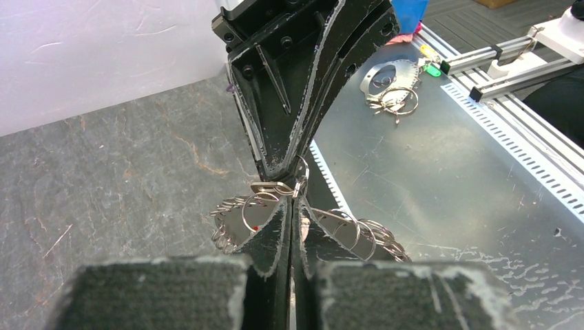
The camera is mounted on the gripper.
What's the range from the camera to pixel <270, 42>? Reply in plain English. The depth of pixel <270, 42> is 17.6 centimeters.
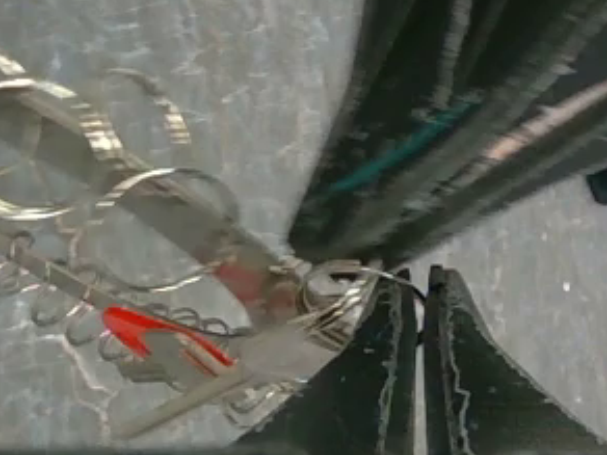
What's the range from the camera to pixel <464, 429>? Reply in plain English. The depth of pixel <464, 429> is 8.2 centimeters.
